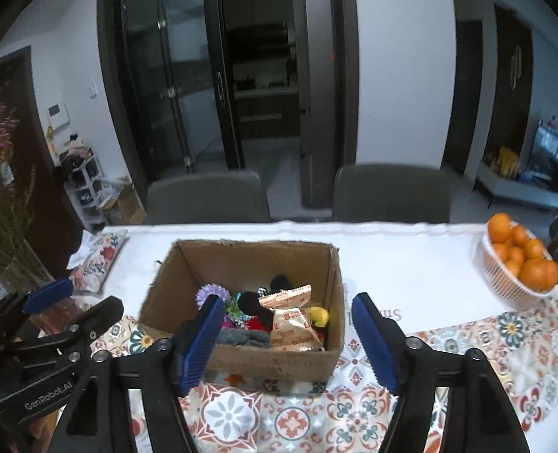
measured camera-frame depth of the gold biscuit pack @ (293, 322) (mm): 251
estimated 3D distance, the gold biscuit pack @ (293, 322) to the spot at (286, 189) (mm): 1988
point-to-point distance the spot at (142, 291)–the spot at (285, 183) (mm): 1964
